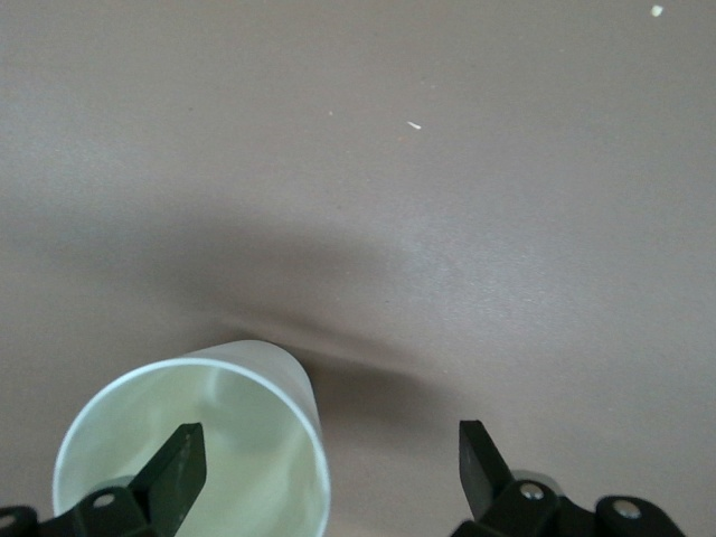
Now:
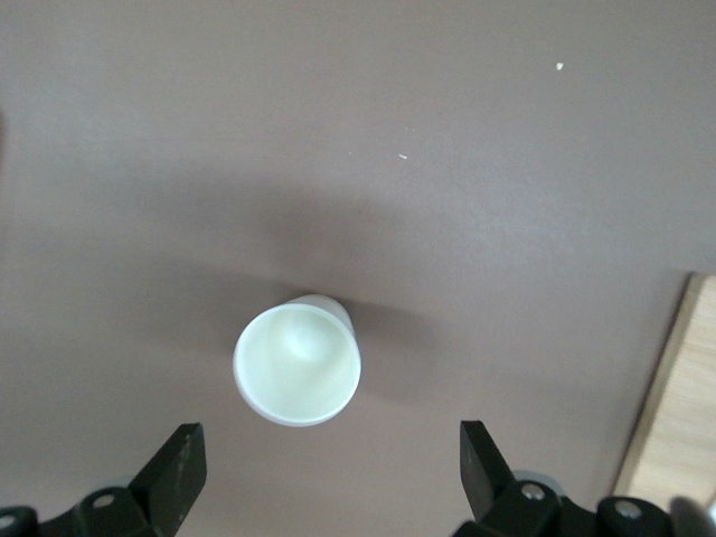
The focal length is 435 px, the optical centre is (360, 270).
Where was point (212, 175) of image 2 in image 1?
[98, 126]
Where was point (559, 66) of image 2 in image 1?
[657, 11]
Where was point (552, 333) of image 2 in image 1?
[633, 418]
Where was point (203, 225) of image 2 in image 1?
[74, 207]
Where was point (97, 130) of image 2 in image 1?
out of view
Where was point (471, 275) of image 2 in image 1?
[511, 318]
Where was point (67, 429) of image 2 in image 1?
out of view
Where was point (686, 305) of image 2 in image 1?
out of view
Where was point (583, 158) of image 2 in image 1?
[685, 147]
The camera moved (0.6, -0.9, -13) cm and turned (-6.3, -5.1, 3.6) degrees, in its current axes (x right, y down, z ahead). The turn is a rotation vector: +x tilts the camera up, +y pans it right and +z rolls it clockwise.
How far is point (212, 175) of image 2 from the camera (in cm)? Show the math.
Same point in image 1: (98, 126)
Lens distortion: small
Corrected for the turn = (98, 126) rotated by (6.3, 5.1, -3.6) degrees = (129, 95)
Disparity in x = 129 − 212 = -83 px
Pixels from centre = 129 − 360 = -231 px
Depth = (focal length × move right − pixels from centre × move ahead) / disparity = (435 × 0.6 − (-231) × (-13)) / (-83) = (261 − 3003) / (-83) = -2742 / (-83) = 33.0 cm
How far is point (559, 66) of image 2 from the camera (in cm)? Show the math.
Same point in image 1: (657, 11)
Lens distortion: small
Corrected for the turn = (657, 11) rotated by (6.3, 5.1, -3.6) degrees = (725, -104)
Disparity in y = -104 − 66 = -170 px
Pixels from centre = -104 − 270 = -374 px
Depth = (focal length × move down − pixels from centre × move ahead) / disparity = (435 × (-0.9) − (-374) × (-13)) / (-170) = (-391.5 − 4862) / (-170) = -5253.5 / (-170) = 30.9 cm
